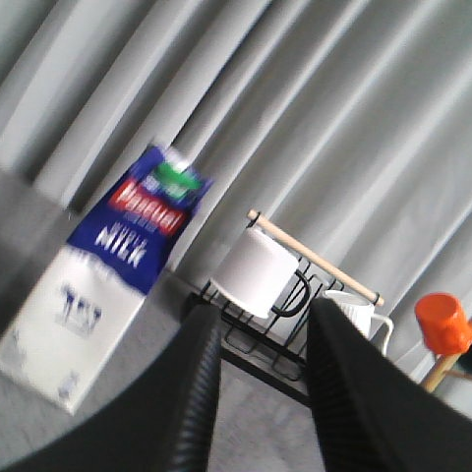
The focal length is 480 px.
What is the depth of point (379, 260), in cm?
88.0
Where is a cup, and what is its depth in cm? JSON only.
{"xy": [447, 333], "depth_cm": 72.1}
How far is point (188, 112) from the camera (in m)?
0.755
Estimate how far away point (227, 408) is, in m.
0.536
